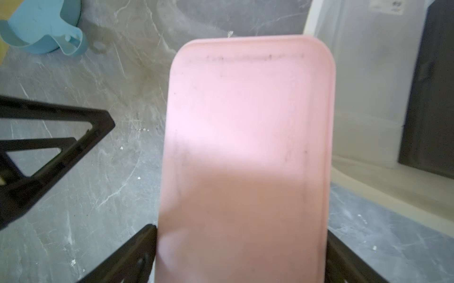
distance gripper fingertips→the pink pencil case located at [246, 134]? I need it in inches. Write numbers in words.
Two inches
